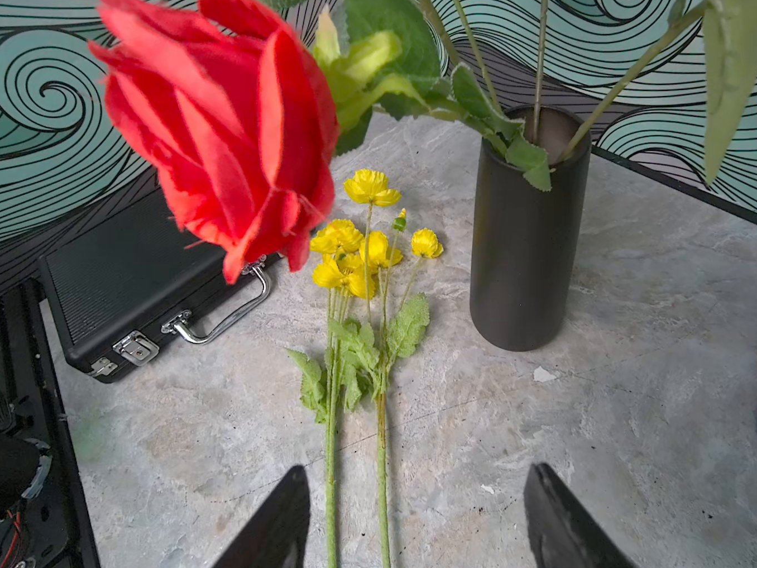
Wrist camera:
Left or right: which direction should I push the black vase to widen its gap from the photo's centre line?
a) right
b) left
a
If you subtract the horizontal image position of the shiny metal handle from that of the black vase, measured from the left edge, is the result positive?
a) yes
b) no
a
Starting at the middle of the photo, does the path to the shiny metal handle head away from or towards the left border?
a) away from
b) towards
b
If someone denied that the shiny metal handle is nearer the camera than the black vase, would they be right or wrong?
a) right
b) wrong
a
